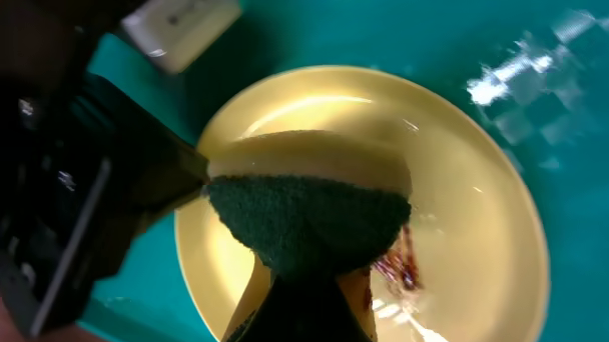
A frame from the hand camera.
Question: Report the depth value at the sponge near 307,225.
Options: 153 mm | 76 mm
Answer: 76 mm

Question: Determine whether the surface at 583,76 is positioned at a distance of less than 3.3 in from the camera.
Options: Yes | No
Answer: No

